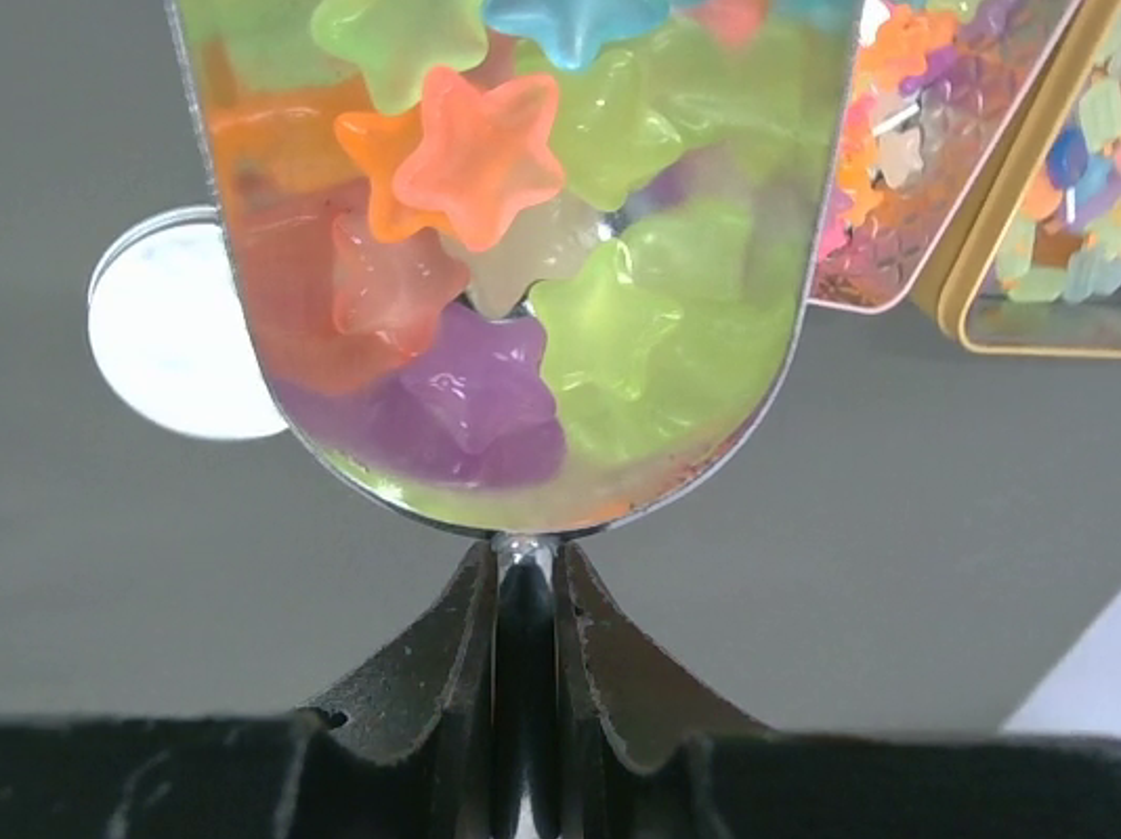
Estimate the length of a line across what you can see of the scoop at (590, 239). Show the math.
True size ≈ 9.0 cm
Edge pixels: (227, 239), (813, 239)
Size in pixels = 813 − 227 = 586 px
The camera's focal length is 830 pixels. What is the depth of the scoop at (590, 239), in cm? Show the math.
Depth = focal length × true size ÷ size in pixels = 830 × 9.0 ÷ 586 = 12.7 cm
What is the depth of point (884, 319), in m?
0.37
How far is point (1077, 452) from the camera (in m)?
0.47
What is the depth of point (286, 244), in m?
0.13
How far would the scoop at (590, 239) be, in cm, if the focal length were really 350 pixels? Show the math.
Depth = focal length × true size ÷ size in pixels = 350 × 9.0 ÷ 586 = 5.4 cm
